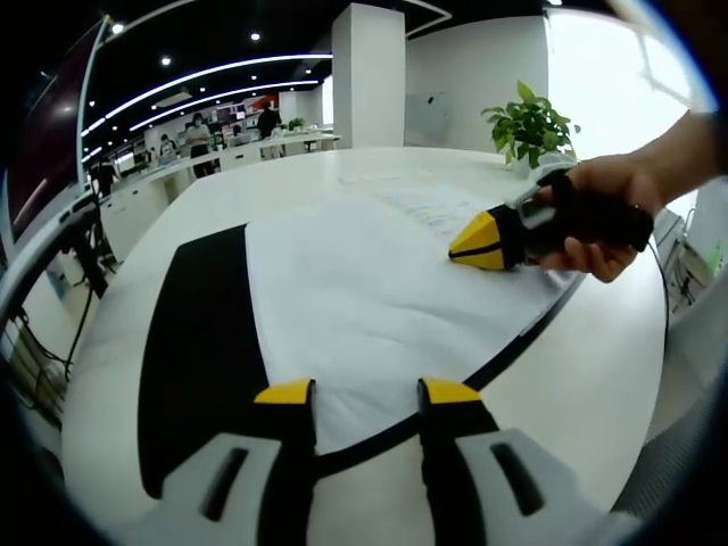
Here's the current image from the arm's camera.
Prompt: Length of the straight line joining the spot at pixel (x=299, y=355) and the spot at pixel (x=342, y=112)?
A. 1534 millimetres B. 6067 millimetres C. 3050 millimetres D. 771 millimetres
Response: C

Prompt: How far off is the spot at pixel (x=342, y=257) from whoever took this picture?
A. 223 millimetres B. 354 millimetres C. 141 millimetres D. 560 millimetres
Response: A

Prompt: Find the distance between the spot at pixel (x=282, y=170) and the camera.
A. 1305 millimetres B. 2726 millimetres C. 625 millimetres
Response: C

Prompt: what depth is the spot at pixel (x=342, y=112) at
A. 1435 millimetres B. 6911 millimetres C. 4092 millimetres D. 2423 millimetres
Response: D

